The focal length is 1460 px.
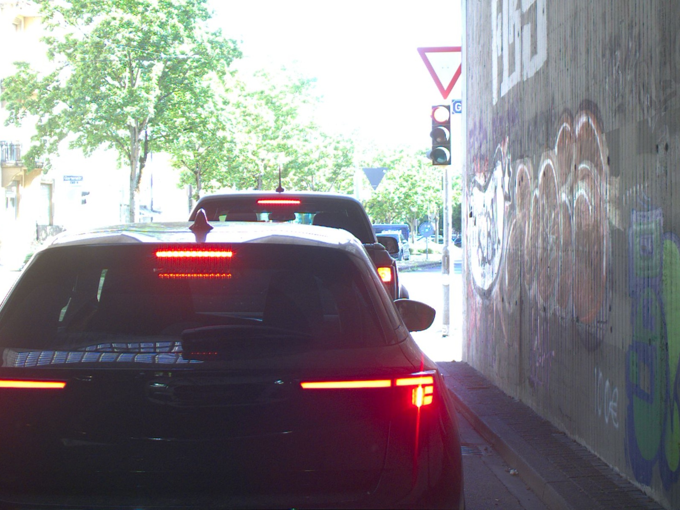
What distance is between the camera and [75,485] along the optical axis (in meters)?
4.34

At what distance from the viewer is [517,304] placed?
12.8 metres

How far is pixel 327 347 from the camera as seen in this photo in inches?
180

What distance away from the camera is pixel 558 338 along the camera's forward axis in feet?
35.2

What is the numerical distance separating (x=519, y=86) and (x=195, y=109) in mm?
48563

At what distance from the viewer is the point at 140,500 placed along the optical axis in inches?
168

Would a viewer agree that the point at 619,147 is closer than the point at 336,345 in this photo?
No

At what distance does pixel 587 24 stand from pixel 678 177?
2.60 m

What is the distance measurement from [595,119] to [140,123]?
51.8 metres

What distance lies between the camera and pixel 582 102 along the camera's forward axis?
32.3 feet

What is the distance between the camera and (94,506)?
4.22m

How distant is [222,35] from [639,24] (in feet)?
164

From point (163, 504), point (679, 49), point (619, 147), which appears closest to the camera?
point (163, 504)

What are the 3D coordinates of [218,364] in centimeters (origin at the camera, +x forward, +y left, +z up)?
(433, 36, -32)

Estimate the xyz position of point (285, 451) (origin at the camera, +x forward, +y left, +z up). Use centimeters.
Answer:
(436, 16, -59)

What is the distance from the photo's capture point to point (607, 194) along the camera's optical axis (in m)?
9.01

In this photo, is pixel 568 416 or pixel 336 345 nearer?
pixel 336 345

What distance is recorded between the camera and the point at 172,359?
437 centimetres

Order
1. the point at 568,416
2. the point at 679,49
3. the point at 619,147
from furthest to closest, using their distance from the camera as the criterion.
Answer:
the point at 568,416, the point at 619,147, the point at 679,49

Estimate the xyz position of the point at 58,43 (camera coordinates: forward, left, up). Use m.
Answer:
(57.20, 11.08, 8.25)

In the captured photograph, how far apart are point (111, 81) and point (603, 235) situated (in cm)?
5239

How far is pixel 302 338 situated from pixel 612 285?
4465 mm
